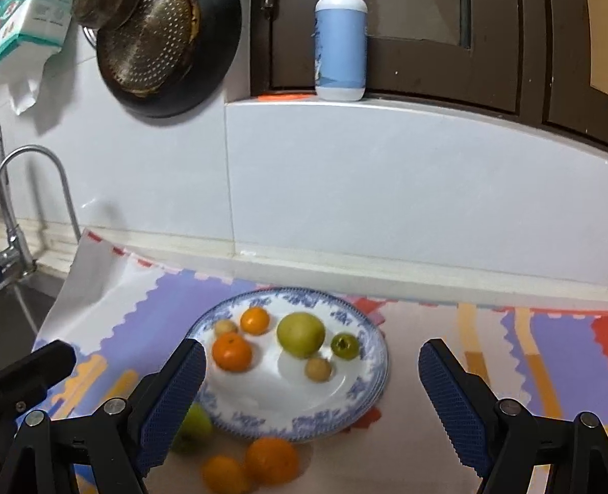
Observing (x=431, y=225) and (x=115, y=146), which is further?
(x=115, y=146)

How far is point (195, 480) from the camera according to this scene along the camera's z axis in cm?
19.0

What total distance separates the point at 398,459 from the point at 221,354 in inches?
7.51

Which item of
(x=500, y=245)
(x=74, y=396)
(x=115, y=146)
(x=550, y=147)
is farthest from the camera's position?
(x=115, y=146)

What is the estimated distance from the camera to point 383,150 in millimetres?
328

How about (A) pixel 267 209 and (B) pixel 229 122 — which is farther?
(A) pixel 267 209

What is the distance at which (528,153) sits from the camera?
28.2 centimetres

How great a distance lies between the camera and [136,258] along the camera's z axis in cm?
44.9

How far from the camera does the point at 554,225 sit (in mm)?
309

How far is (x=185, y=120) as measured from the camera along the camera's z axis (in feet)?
1.182

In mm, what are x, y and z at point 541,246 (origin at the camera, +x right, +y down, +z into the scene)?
(311, -2, 325)

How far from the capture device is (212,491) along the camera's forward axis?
0.568 ft

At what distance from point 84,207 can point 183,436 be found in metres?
0.468

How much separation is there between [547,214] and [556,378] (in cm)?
20.3

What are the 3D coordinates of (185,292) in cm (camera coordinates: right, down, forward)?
(-16.5, 6.4, 41.5)

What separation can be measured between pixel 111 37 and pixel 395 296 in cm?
50.2

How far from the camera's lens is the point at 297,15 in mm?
330

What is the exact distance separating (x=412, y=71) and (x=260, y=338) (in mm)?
375

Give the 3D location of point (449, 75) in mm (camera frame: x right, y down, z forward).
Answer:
(183, -219, 325)

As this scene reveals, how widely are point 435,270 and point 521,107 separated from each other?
0.836ft

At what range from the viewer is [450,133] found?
0.300 metres

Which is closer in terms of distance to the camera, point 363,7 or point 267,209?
point 363,7

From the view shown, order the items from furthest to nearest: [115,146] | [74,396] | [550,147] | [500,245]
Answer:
1. [115,146]
2. [500,245]
3. [550,147]
4. [74,396]
